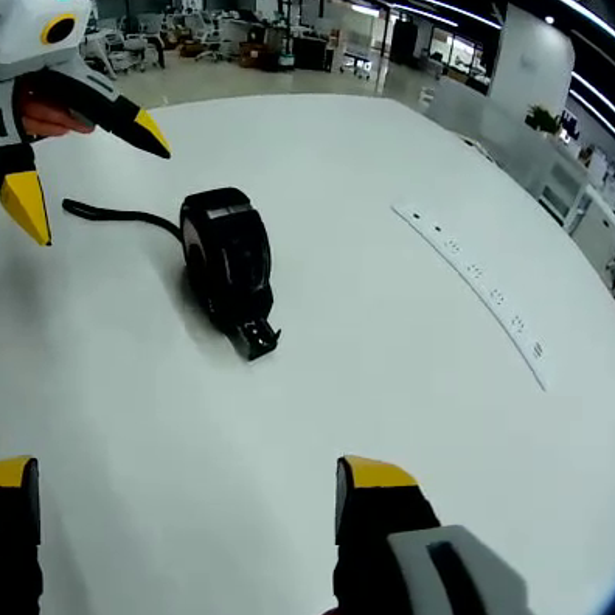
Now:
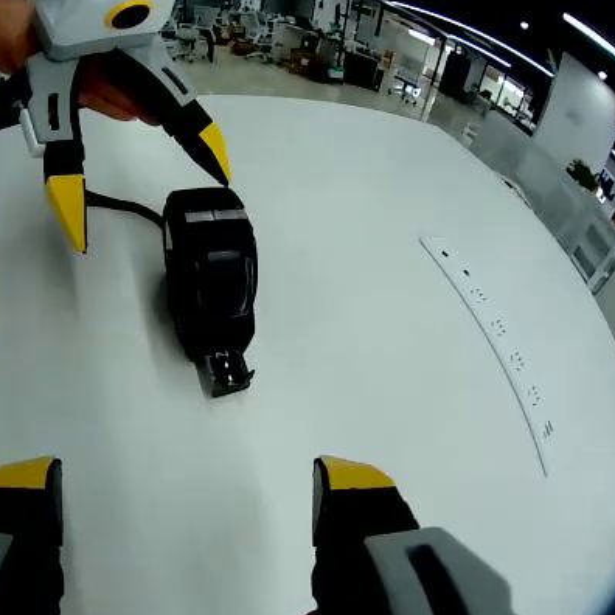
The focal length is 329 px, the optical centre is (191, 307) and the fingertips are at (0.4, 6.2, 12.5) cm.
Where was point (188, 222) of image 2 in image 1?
[211, 219]
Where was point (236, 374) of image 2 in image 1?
[265, 337]
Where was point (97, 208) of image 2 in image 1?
[105, 222]
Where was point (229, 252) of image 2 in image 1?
[246, 238]
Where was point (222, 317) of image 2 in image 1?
[244, 293]
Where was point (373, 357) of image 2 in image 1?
[371, 312]
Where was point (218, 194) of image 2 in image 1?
[227, 193]
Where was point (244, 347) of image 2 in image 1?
[266, 314]
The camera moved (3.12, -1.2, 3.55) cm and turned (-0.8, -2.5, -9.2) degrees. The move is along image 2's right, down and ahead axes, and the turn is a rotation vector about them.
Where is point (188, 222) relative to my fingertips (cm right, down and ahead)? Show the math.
Same point in image 1: (211, 219)
Lens distortion: small
Corrected for the turn = (211, 219) rotated by (0.8, 2.5, 9.2) degrees = (240, 219)
Parallax in x = 240 - 188 = 52 px
Pixels from centre = 240 - 191 = 49 px
Depth = (focal length * move right - pixels from centre * move ahead) / parallax = (329 * 3.12 - 49 * 3.55) / 52 = (1026.48 - 173.95) / 52 = 852.53 / 52 = 16.4 cm
Right of the camera = (x - centre x) * depth / focal length = (188 - 191) * 16.4 / 329 = -0.1 cm
Down from the camera = (y - centre y) * depth / focal length = (222 - 307) * 16.4 / 329 = -4.2 cm
From the fingertips = (right, down, depth) - fingertips = (-0.1, -4.2, 16.4) - (0.4, 6.2, 12.5) = (-0.5, -10.4, 3.9) cm
Between the fingers? no
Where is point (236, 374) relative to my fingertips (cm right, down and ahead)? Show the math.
Same point in image 1: (265, 337)
Lens distortion: small
Corrected for the turn = (265, 337) rotated by (0.8, 2.5, 9.2) degrees = (275, 345)
Parallax in x = 275 - 236 = 39 px
Pixels from centre = 275 - 191 = 84 px
Depth = (focal length * move right - pixels from centre * move ahead) / parallax = (329 * 3.12 - 84 * 3.55) / 39 = (1026.48 - 298.2) / 39 = 728.28 / 39 = 18.7 cm
Right of the camera = (x - centre x) * depth / focal length = (236 - 191) * 18.7 / 329 = 2.6 cm
Down from the camera = (y - centre y) * depth / focal length = (374 - 307) * 18.7 / 329 = 3.8 cm
From the fingertips = (right, down, depth) - fingertips = (2.6, 3.8, 18.7) - (0.4, 6.2, 12.5) = (2.2, -2.4, 6.2) cm
Between the fingers? no
